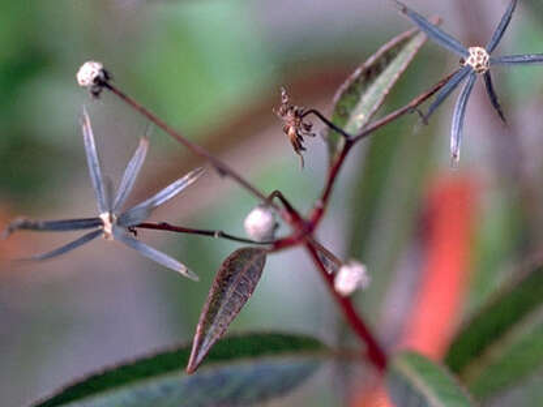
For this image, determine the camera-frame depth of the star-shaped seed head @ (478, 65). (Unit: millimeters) It's about 161 millimeters away.
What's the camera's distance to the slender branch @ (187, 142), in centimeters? It's 17.0 centimeters away.
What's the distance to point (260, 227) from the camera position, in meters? Estimated at 0.165 meters.
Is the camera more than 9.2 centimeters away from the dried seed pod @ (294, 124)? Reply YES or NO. YES
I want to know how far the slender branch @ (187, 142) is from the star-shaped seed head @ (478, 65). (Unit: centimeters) Just about 3.6 centimeters.
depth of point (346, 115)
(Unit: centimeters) It's about 18.0 centimeters away.
